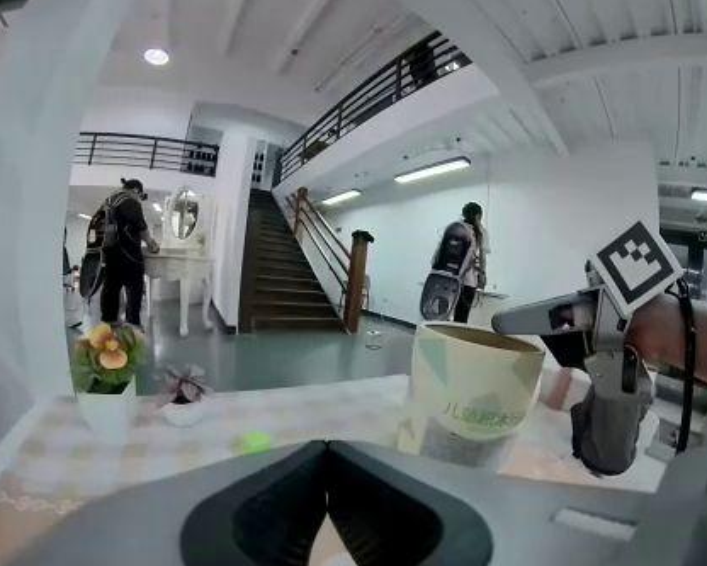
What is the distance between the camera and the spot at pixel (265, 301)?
9.8 ft
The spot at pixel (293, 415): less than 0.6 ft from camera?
no
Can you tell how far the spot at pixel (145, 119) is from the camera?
13.1 ft
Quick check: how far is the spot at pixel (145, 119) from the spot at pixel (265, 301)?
16.7 ft
